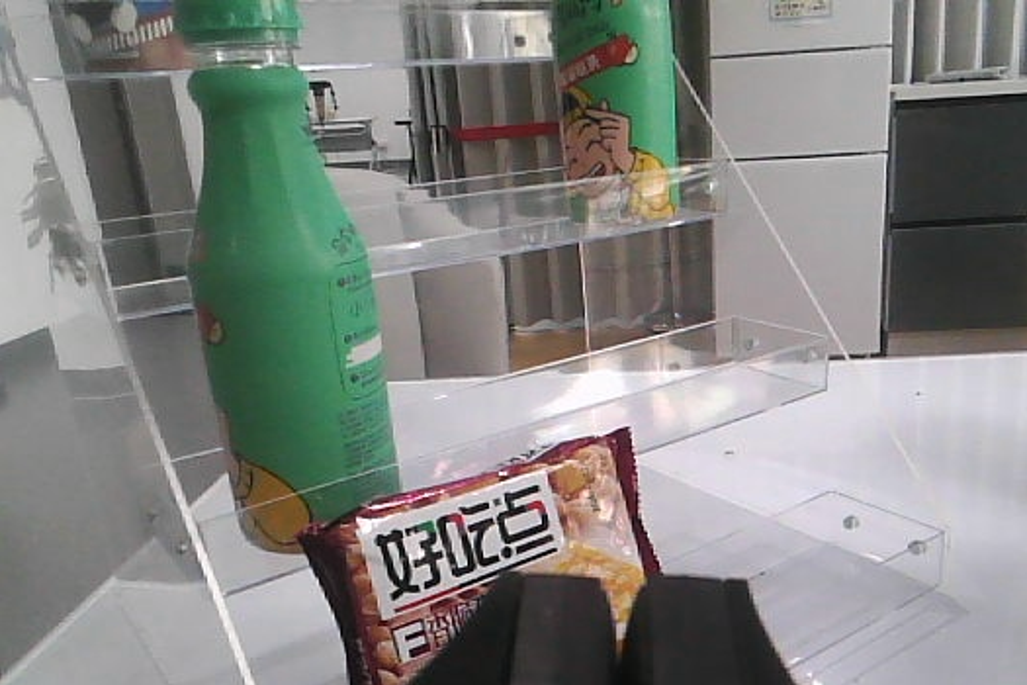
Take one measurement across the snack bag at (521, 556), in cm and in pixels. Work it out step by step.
Physical size ≈ 13.2 cm
Opposite edges: (336, 618), (639, 518)
Apparent size = √((639 - 336)² + (618 - 518)²) = 319 px
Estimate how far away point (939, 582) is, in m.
0.53
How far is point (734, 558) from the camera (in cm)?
56.8
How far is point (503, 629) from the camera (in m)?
0.10
